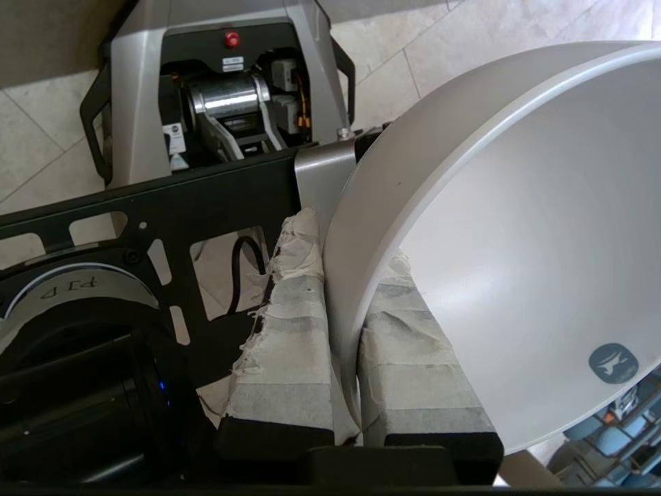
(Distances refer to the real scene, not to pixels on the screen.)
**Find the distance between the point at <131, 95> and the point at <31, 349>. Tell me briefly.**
Around 72.1 centimetres.

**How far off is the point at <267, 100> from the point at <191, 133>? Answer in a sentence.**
I get 17.7 centimetres.

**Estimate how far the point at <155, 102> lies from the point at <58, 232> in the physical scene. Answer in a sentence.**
It's about 63.5 centimetres.

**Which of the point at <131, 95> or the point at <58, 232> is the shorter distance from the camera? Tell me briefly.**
Should be the point at <58, 232>.

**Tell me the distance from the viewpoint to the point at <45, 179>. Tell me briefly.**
Looks like 98.4 centimetres.

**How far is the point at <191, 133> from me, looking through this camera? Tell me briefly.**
Around 92.2 centimetres.

